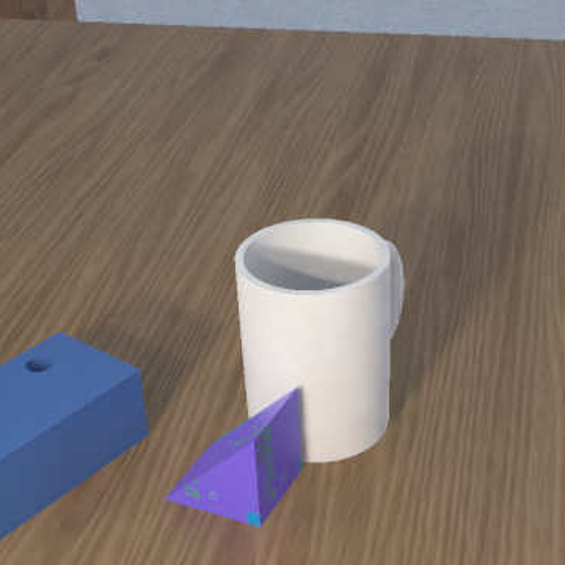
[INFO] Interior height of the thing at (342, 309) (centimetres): 11cm
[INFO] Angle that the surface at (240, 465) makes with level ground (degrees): 90°
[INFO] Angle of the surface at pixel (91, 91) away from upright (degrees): 90°
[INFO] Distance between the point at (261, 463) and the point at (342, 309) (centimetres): 9cm
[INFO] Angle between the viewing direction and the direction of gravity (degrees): 59°
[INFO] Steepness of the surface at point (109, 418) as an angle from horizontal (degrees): 90°
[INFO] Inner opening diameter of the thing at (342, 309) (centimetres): 7cm
